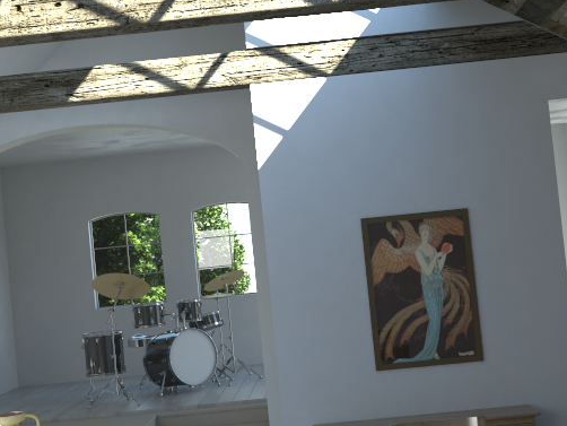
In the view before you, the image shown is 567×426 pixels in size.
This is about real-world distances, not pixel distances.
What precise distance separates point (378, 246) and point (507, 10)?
1.86m

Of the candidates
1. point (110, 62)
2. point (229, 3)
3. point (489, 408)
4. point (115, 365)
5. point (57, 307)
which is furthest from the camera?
point (57, 307)

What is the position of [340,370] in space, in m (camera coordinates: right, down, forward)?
(0.39, 1.07, 6.85)

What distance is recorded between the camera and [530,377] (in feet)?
22.4

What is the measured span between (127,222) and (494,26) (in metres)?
7.61

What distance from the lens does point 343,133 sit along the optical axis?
6923mm

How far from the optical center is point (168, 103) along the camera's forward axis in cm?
826

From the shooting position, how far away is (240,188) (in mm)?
13389

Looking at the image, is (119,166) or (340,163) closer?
(340,163)

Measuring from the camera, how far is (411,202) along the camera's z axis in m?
6.89

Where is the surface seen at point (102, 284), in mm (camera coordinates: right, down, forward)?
(-1968, 772, 10883)

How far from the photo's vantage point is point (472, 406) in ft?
22.4

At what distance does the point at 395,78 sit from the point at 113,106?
8.39 feet

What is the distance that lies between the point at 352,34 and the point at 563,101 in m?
1.55

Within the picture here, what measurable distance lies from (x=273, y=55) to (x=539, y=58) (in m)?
1.83

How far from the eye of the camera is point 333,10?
16.8 feet

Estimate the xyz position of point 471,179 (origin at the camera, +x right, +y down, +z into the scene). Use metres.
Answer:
(1.29, -0.23, 6.88)

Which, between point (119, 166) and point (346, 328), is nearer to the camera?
point (346, 328)

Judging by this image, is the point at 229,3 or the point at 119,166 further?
the point at 119,166

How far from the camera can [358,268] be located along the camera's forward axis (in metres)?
6.88

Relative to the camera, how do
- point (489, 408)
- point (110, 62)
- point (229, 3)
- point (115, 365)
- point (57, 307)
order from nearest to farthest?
1. point (229, 3)
2. point (489, 408)
3. point (110, 62)
4. point (115, 365)
5. point (57, 307)

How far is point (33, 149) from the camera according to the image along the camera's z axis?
39.3ft

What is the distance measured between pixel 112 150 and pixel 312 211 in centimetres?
642
